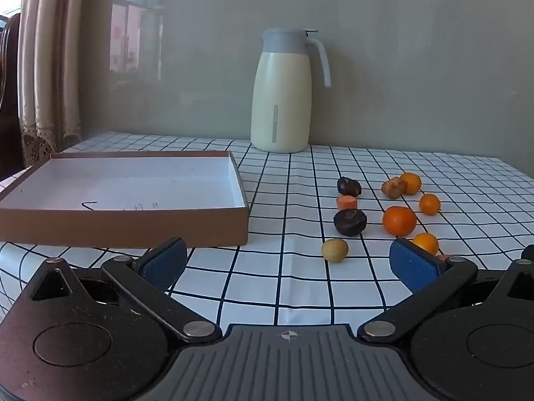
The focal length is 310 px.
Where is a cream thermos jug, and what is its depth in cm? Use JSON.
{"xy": [281, 88], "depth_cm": 62.7}
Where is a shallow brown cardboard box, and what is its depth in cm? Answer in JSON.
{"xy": [204, 228], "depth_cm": 30.6}
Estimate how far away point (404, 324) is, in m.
0.062
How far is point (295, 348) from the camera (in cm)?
5.5
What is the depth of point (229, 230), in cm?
31.6
